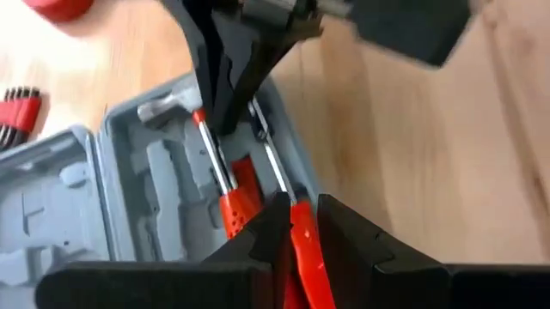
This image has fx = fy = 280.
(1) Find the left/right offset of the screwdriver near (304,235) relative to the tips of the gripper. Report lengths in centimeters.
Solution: Right: 0.4 cm
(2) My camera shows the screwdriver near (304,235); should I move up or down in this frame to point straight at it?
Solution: Down
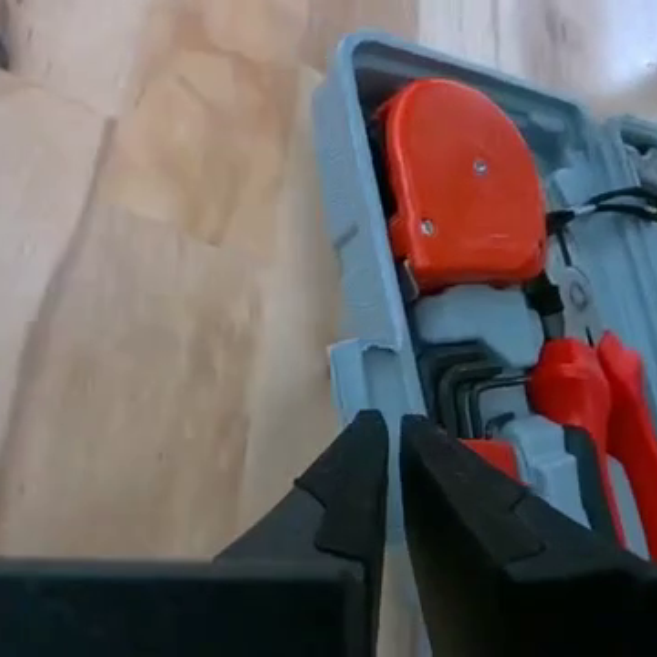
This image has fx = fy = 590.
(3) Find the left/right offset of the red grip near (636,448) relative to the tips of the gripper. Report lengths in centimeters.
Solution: Right: 7.3 cm
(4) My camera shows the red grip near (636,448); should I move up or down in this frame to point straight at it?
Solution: Down
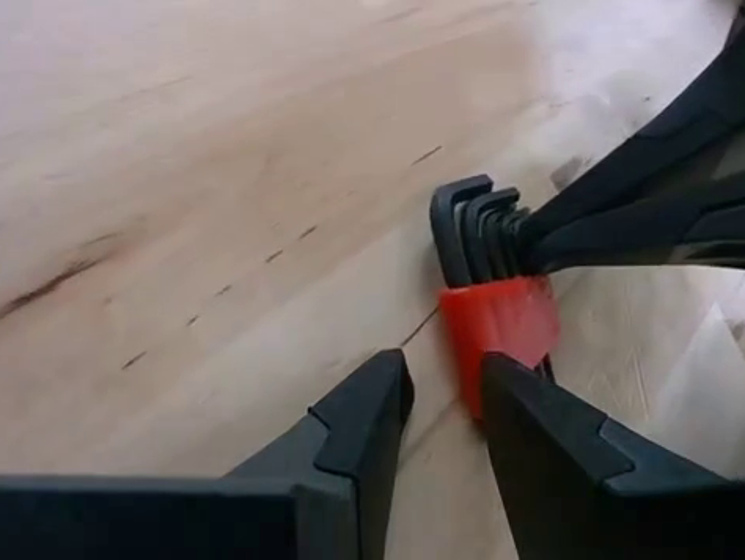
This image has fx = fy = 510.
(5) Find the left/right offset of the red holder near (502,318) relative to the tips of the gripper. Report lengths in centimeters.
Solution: Right: 1.6 cm
